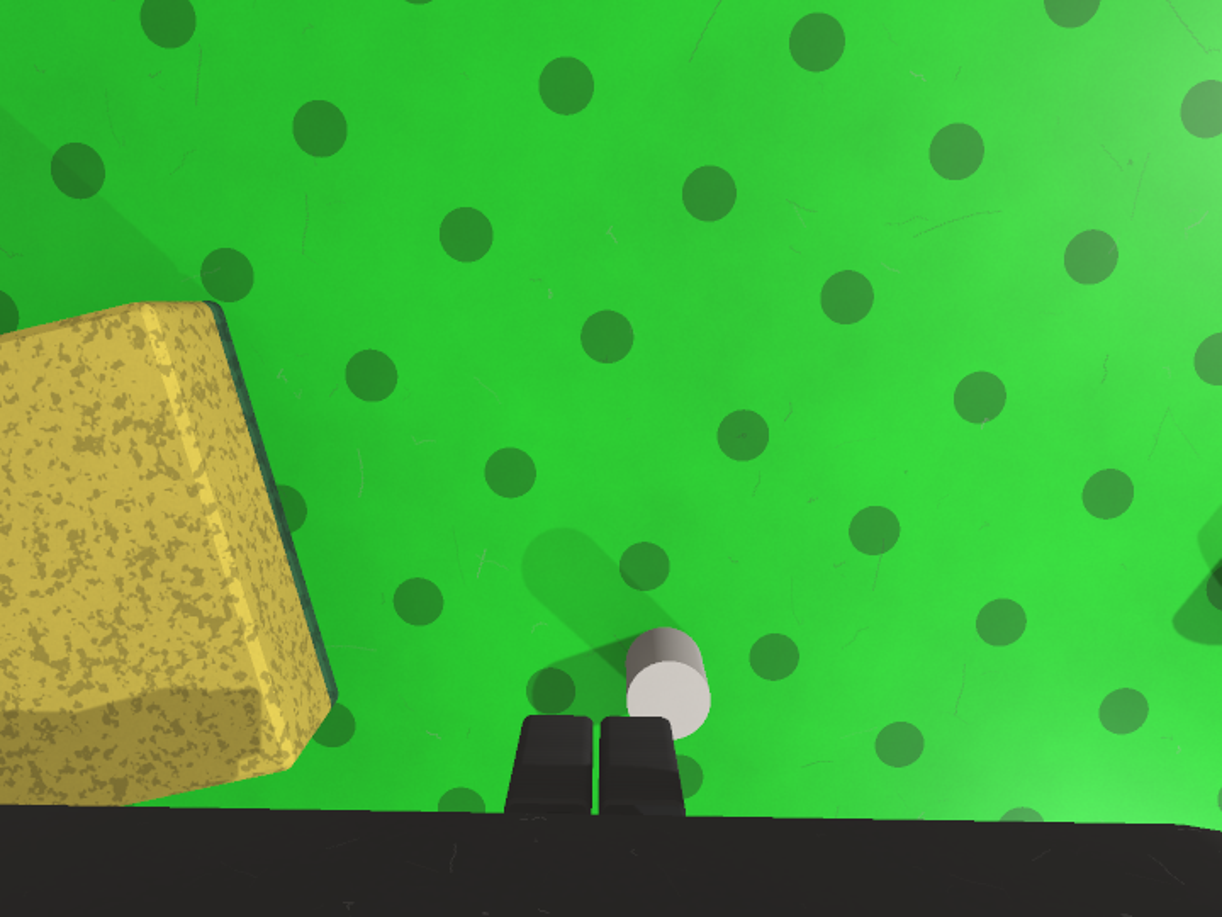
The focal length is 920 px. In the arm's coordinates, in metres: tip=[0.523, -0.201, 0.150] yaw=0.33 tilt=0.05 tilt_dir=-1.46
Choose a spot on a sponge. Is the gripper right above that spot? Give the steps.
Sponge: at (145, 566)
Spot straight below the gripper: (604, 551)
Error right in the image ~ -0.105 m
Error up in the image ~ 0.005 m
Image right, in the arm's axes = (cos(yaw), sin(yaw)) = (cos(0.33), sin(0.33)) = (0.946, 0.324)
Image up, in the arm's axes = (-sin(yaw), cos(yaw)) = (-0.324, 0.946)
Move = error right * image right + error up * image up = -0.105 * (0.946, 0.324) + 0.005 * (-0.324, 0.946) = (-0.101, -0.029) m
Target = tip + move = (0.523, -0.201) + (-0.101, -0.029) = (0.422, -0.230) m
Distance to move = sqrt((-0.101)**2 + (-0.029)**2) = 0.105 m
Lined up (within 0.02 m)? 0.105 >= 0.02, so no
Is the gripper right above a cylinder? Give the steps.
Cylinder: at (667, 680)
Spot straight below the gripper: (604, 551)
Error right in the image ~ 0.017 m
Error up in the image ~ -0.026 m
Image right, in the arm's axes = (cos(yaw), sin(yaw)) = (cos(0.33), sin(0.33)) = (0.946, 0.324)
Image up, in the arm's axes = (-sin(yaw), cos(yaw)) = (-0.324, 0.946)
Move = error right * image right + error up * image up = 0.017 * (0.946, 0.324) + (-0.026) * (-0.324, 0.946) = (0.025, -0.019) m
Target = tip + move = (0.523, -0.201) + (0.025, -0.019) = (0.548, -0.220) m
Distance to move = sqrt(0.025**2 + (-0.019)**2) = 0.031 m
Lined up (within 0.02 m)? 0.031 >= 0.02, so no
